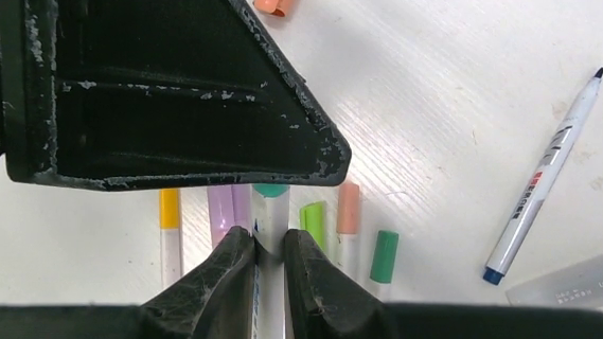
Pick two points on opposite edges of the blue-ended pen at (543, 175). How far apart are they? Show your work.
Actual span: about 13.5 cm
Edge pixels: (488, 282), (601, 68)
Apparent span = sqrt((601 - 488)^2 + (282 - 68)^2) = 242 px
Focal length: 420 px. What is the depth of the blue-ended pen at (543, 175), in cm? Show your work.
Distance from the camera = focal length * actual span / apparent span = 420 * 13.5 / 242 = 23.4 cm
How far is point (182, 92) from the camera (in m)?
0.101
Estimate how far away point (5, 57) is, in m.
0.079
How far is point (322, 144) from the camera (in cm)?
11.7
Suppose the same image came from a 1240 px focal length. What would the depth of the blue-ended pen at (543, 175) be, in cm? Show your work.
Distance from the camera = focal length * actual span / apparent span = 1240 * 13.5 / 242 = 69.2 cm
